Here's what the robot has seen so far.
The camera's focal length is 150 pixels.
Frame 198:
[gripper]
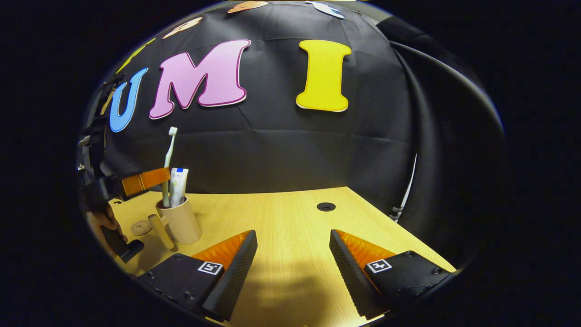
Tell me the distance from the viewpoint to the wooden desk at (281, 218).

roughly 32.1 cm

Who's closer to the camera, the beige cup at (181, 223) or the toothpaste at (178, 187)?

the beige cup

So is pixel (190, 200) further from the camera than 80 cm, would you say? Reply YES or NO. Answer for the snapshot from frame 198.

NO

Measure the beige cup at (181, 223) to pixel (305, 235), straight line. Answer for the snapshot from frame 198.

roughly 24.3 cm

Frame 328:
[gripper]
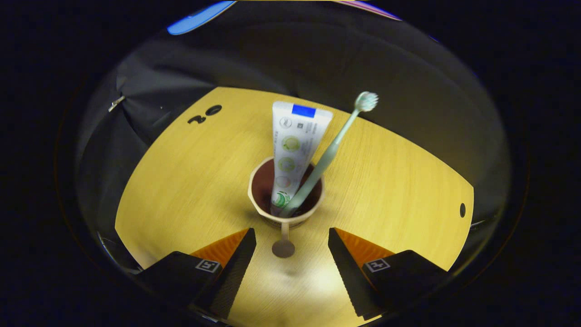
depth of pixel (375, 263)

roughly 6.3 cm

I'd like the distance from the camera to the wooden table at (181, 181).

roughly 32.0 cm

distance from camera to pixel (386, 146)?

roughly 35.7 cm

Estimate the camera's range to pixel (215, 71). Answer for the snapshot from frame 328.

roughly 33.2 cm

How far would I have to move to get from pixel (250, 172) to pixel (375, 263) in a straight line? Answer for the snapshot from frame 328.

roughly 31.2 cm

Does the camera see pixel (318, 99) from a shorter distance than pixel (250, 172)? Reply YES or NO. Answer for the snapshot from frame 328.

NO

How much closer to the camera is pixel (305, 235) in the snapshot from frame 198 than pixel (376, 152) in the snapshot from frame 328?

9.4 cm

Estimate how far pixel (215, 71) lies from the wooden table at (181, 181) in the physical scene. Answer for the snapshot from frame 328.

roughly 40.9 cm

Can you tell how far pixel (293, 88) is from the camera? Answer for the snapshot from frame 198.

roughly 37.6 cm

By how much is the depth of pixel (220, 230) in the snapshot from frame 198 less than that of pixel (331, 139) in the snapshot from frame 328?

10.4 cm

